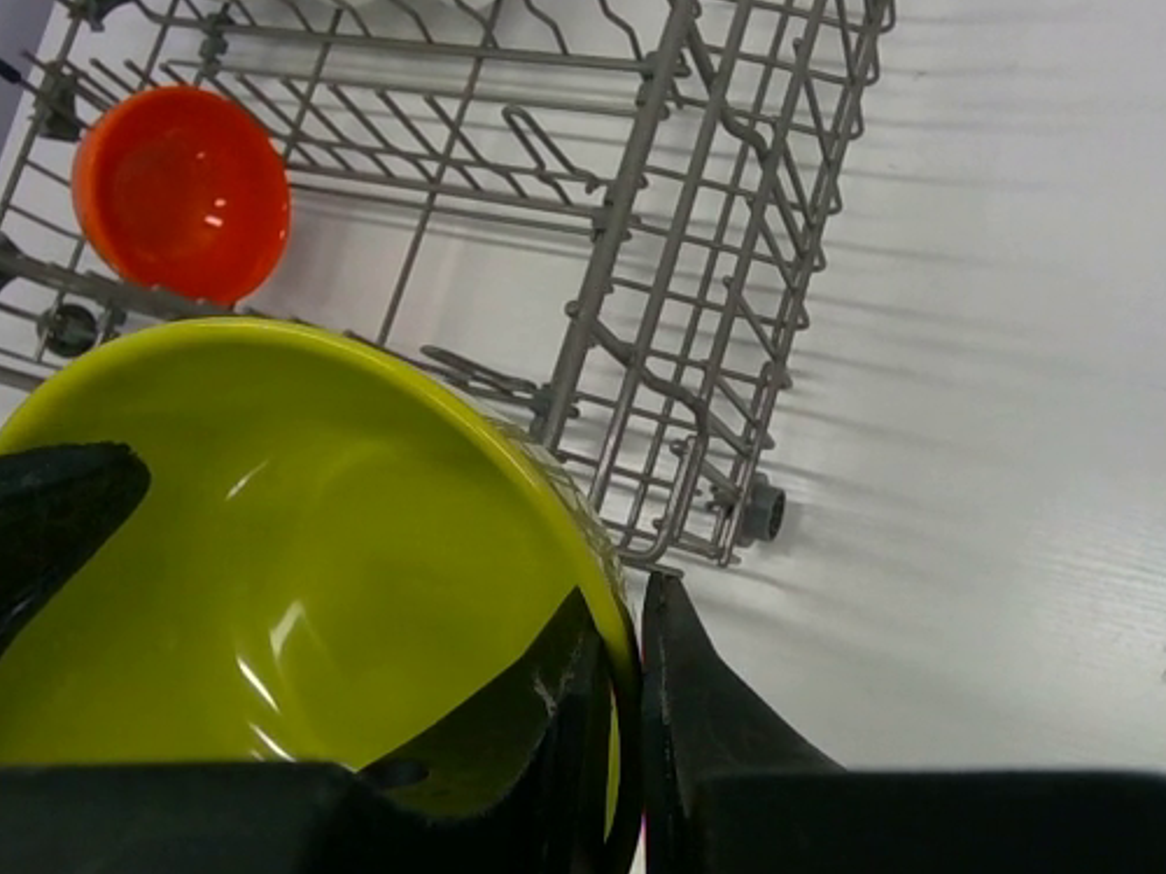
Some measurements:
Operator: For the orange bowl near (180, 173), is its width over 10 in?
Robot: no
Operator: ok so the yellow bowl near (346, 551) and the orange bowl near (180, 173), which one is further away from the camera in this shot
Robot: Farther: the orange bowl
